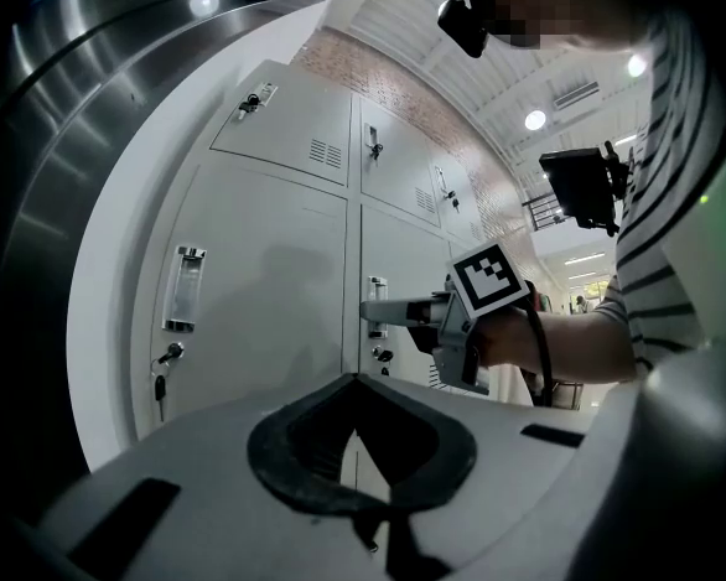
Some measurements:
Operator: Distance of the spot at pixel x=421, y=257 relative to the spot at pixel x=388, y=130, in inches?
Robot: 16.2 inches
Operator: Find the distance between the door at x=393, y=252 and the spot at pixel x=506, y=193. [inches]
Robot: 176.0 inches
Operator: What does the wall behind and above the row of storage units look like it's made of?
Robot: Brick
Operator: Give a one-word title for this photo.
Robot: Lockers
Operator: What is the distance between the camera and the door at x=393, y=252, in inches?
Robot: 14.7 inches
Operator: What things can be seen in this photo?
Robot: Grey metal lockers with keys in their locks, a person in a striped top, a handheld gripper with a black-and-white square marker, black gripper jaws in front, and ceiling lights.
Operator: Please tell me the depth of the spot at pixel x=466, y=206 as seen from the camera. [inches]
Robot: 24.7 inches
